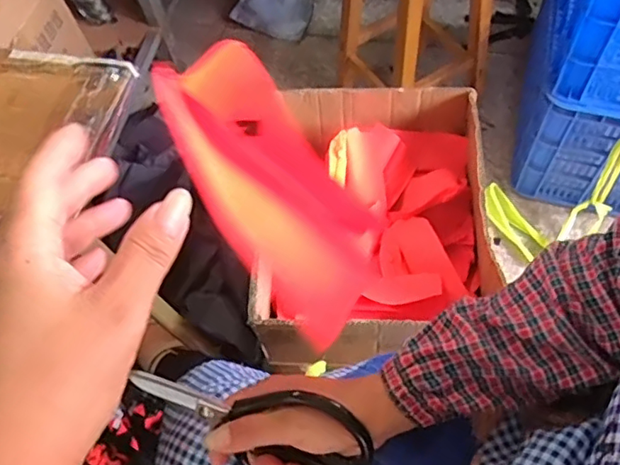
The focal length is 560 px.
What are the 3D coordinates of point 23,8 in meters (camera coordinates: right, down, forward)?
(-0.502, -0.393, 1.003)

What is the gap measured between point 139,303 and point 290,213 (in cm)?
19.8

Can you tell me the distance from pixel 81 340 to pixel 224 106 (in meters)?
0.221

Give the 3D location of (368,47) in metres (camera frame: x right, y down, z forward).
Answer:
(0.161, -0.504, 1.505)

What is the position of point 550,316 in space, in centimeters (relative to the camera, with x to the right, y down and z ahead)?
(16.1, 5.6, 36.3)

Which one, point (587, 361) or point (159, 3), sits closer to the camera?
point (587, 361)

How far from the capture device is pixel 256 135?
39.9 cm

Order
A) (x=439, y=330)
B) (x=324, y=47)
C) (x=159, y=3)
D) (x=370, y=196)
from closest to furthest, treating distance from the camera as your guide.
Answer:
(x=439, y=330)
(x=370, y=196)
(x=159, y=3)
(x=324, y=47)

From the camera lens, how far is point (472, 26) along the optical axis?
1.267 m

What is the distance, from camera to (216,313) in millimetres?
736

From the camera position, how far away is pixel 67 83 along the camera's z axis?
1.463ft

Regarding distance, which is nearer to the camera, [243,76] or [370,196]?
[243,76]

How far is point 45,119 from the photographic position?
43.3 centimetres

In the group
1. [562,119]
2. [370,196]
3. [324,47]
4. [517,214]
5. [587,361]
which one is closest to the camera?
[587,361]

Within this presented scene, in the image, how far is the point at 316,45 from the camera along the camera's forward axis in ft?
4.891

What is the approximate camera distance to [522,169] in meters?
1.179

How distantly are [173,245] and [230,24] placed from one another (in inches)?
56.91

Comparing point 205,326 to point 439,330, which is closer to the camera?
point 439,330

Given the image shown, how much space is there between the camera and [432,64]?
1.473m

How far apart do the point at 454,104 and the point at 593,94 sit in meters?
0.281

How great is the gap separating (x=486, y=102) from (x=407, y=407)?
1075mm

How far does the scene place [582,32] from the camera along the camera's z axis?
0.846 metres

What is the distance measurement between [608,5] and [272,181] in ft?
2.195
